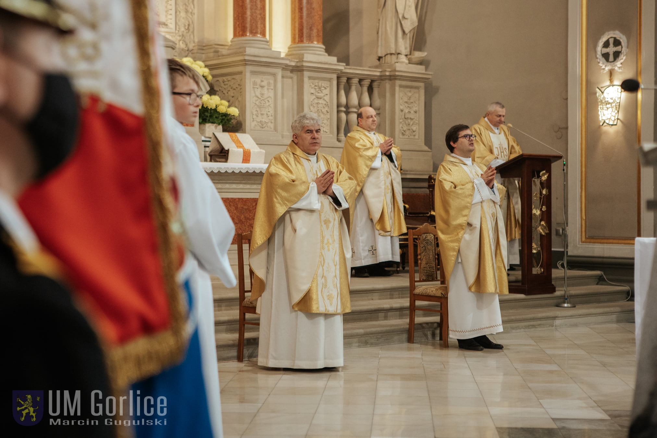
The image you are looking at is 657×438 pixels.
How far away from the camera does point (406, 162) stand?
998 cm

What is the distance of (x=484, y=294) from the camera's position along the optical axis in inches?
237

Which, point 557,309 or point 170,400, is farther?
point 557,309

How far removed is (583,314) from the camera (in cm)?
747

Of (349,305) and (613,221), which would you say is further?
(613,221)

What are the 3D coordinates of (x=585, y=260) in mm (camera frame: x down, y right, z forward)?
(530, 3305, 9070)

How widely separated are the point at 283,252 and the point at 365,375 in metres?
1.08

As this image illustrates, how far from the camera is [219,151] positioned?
303 inches

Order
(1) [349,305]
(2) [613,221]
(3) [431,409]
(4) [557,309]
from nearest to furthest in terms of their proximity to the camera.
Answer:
1. (3) [431,409]
2. (1) [349,305]
3. (4) [557,309]
4. (2) [613,221]

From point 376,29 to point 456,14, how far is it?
49.0 inches

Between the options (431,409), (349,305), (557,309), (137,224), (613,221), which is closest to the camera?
(137,224)

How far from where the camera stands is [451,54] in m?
10.7

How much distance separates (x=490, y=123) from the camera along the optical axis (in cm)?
840

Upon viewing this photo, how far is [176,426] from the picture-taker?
4.63ft

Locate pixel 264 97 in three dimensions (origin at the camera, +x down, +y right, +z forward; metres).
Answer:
(-1.51, -0.79, 8.74)

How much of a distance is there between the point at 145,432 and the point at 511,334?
5990 mm

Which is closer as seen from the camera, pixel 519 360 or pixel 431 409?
pixel 431 409

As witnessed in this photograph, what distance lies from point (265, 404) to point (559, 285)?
4.91 meters

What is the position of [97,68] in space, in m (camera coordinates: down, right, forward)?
(-0.17, -0.26, 0.78)

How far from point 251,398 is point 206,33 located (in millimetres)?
6122

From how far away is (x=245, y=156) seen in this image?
758cm

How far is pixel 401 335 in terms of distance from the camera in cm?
643

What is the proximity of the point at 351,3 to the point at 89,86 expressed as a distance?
34.8 ft
